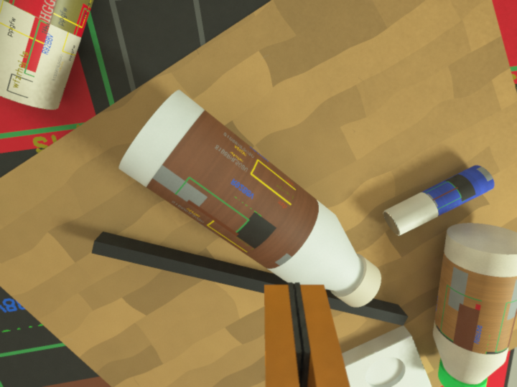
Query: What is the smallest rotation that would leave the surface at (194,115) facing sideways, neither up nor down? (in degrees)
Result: 31°
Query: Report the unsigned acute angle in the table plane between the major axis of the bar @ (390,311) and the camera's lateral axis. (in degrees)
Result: 19°
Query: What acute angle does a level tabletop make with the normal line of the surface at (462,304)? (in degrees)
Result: 29°
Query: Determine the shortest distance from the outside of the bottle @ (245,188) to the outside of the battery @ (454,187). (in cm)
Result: 2.5 cm
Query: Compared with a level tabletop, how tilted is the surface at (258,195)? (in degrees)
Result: 25°
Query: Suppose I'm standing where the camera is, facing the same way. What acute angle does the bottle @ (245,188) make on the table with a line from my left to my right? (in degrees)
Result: 39°
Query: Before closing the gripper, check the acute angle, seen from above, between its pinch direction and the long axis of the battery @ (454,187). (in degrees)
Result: 26°
